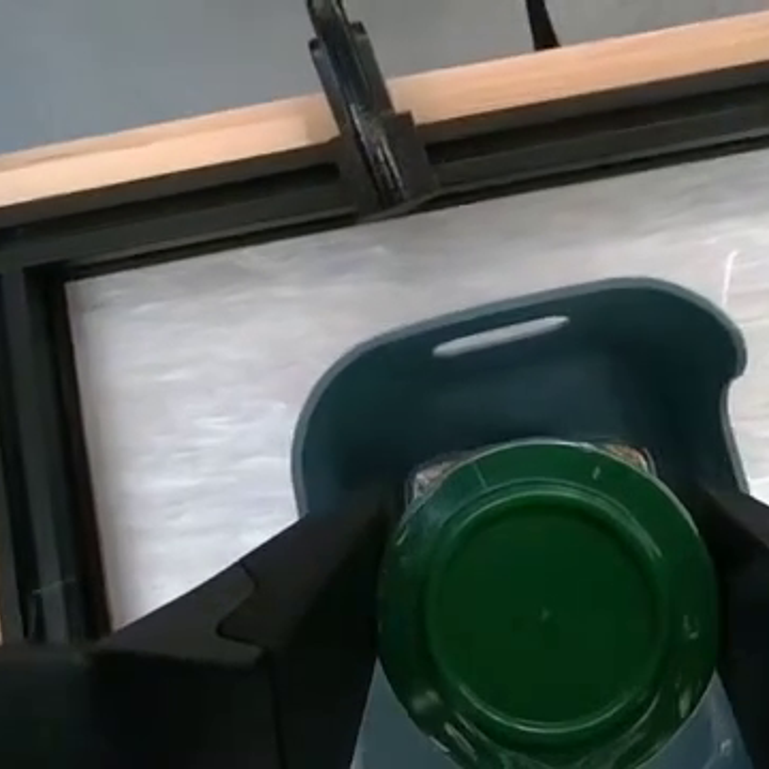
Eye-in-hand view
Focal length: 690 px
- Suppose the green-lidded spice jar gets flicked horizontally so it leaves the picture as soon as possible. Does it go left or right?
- right
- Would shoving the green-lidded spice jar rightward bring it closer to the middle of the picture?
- no
